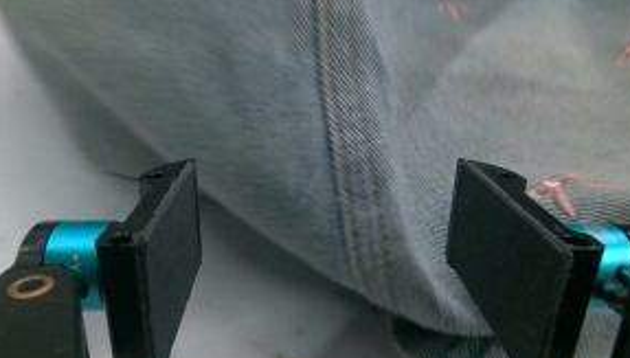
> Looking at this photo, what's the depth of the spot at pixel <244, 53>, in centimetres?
The camera is 12.4 centimetres from the spot at pixel <244, 53>.
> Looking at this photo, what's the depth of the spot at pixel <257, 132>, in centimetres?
The camera is 11.6 centimetres from the spot at pixel <257, 132>.
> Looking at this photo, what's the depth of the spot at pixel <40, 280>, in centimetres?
The camera is 6.7 centimetres from the spot at pixel <40, 280>.
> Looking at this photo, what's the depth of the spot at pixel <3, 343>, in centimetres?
The camera is 5.4 centimetres from the spot at pixel <3, 343>.
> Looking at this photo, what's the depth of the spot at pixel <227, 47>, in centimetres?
The camera is 12.4 centimetres from the spot at pixel <227, 47>.
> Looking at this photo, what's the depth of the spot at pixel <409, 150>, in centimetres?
The camera is 19.1 centimetres from the spot at pixel <409, 150>.
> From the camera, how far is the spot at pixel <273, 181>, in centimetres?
Around 10.8 centimetres.
